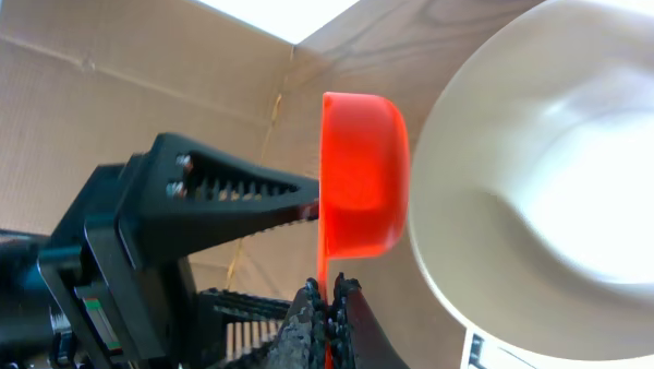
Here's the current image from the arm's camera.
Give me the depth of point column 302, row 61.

33 in

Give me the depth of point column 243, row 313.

8 in

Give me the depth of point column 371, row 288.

16 in

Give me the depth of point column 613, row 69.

7 in

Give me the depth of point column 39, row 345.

5 in

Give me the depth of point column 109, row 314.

5 in

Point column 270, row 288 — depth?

26 in

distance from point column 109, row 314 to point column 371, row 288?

13 in

